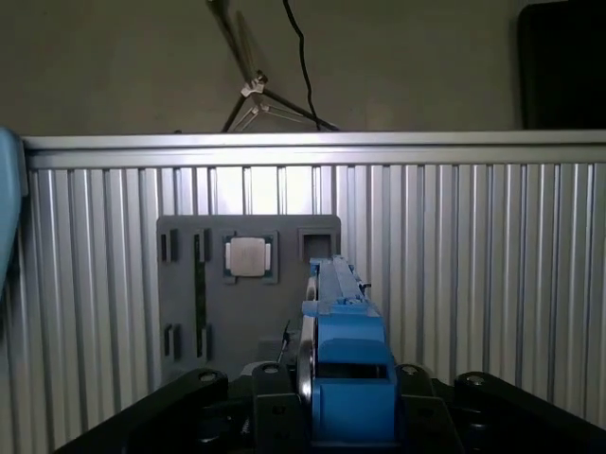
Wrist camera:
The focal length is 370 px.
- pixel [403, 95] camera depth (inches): 48
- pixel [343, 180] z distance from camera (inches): 17
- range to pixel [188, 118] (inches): 47
